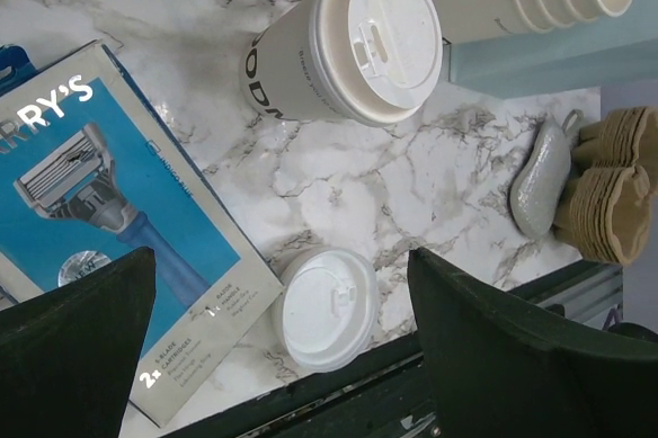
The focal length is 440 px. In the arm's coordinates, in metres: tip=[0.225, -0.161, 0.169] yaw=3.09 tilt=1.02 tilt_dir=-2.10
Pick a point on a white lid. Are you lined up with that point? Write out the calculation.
White lid: at (326, 311)
Spot straight below the gripper: (156, 232)
Offset right in the image ~ 0.133 m
Offset up in the image ~ -0.068 m
Image right, in the arm's axes = (cos(yaw), sin(yaw)) = (cos(3.09), sin(3.09)) = (-0.999, 0.052)
Image up, in the arm's axes = (-sin(yaw), cos(yaw)) = (-0.052, -0.999)
Move = offset right * image right + offset up * image up = 0.133 * (-0.999, 0.052) + (-0.068) * (-0.052, -0.999) = (-0.129, 0.075) m
Target = tip + move = (0.225, -0.161) + (-0.129, 0.075) = (0.096, -0.086) m
Length of the move = sqrt((-0.129)**2 + 0.075**2) = 0.149 m
Lined up (within 0.02 m)? 0.149 >= 0.02, so no
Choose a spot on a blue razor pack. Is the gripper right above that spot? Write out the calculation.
Blue razor pack: at (63, 173)
Spot straight below the gripper: (156, 232)
Offset right in the image ~ -0.047 m
Offset up in the image ~ 0.033 m
Image right, in the arm's axes = (cos(yaw), sin(yaw)) = (cos(3.09), sin(3.09)) = (-0.999, 0.052)
Image up, in the arm's axes = (-sin(yaw), cos(yaw)) = (-0.052, -0.999)
Move = offset right * image right + offset up * image up = -0.047 * (-0.999, 0.052) + 0.033 * (-0.052, -0.999) = (0.045, -0.035) m
Target = tip + move = (0.225, -0.161) + (0.045, -0.035) = (0.270, -0.196) m
Length of the move = sqrt(0.045**2 + (-0.035)**2) = 0.057 m
Lined up (within 0.02 m)? 0.057 >= 0.02, so no
